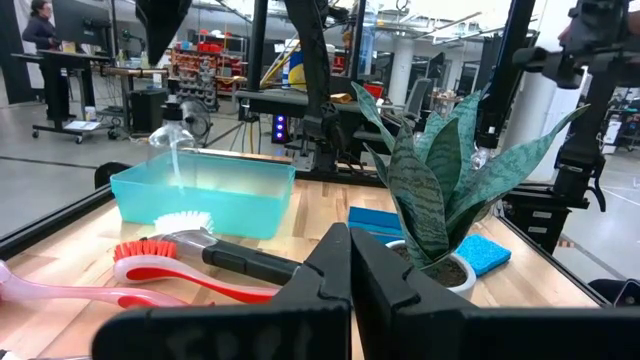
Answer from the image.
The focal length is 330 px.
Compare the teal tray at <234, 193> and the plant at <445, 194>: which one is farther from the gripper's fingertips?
the teal tray
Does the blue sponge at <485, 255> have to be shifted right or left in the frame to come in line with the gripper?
left
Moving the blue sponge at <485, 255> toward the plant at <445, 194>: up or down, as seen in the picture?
up
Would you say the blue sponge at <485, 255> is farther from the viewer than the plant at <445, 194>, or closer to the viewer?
farther
